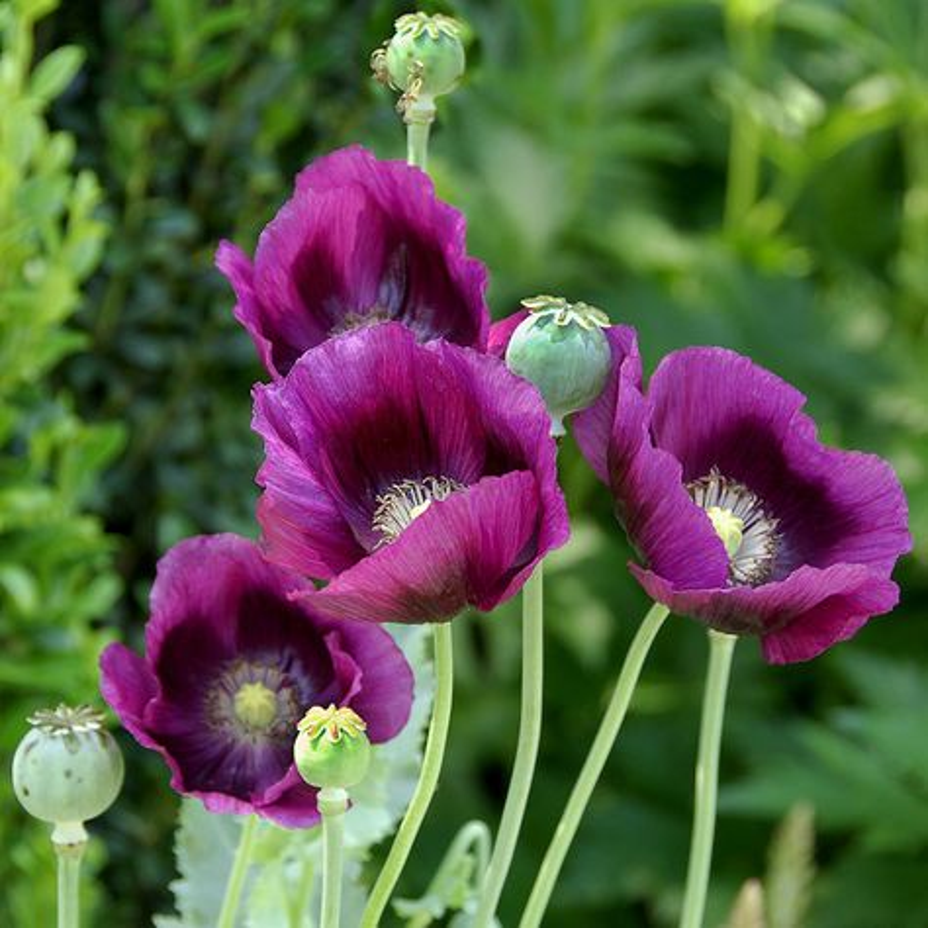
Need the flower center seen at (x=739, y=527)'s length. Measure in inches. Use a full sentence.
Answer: End to end, the flower center seen at (x=739, y=527) spans about 1.5 inches.
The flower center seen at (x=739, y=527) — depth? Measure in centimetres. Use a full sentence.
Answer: Along the camera's viewing axis, the flower center seen at (x=739, y=527) is 97.7 centimetres out.
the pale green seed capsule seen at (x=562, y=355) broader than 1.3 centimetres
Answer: Yes
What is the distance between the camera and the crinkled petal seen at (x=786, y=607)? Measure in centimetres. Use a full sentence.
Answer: From where the picture was taken, the crinkled petal seen at (x=786, y=607) is about 92.1 centimetres away.
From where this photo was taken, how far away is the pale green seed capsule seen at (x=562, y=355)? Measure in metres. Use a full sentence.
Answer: Seen from the camera, the pale green seed capsule seen at (x=562, y=355) lies at a depth of 0.907 metres.
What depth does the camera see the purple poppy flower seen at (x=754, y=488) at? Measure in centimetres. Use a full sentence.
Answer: The range from the camera to the purple poppy flower seen at (x=754, y=488) is 99.9 centimetres.
